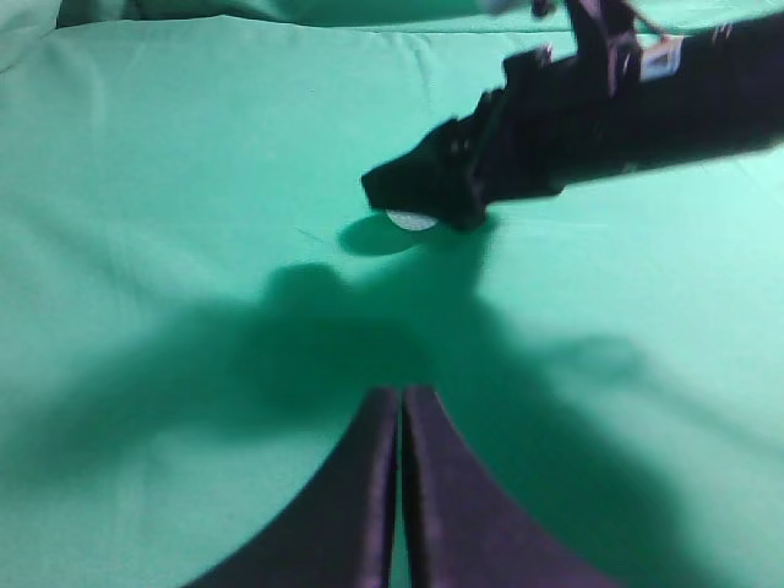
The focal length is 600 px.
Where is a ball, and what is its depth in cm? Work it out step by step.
Location: (409, 222)
Edge pixels: (389, 217), (433, 226)
Size in pixels = sqrt((433 - 389)^2 + (226 - 217)^2) = 45 px
Actual size: about 2.7 cm
Depth = focal length * actual size / size in pixels = 600 * 2.7 / 45 = 36.0 cm
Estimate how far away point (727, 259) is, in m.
0.349
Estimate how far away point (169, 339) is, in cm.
31.9
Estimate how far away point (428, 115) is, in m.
0.478
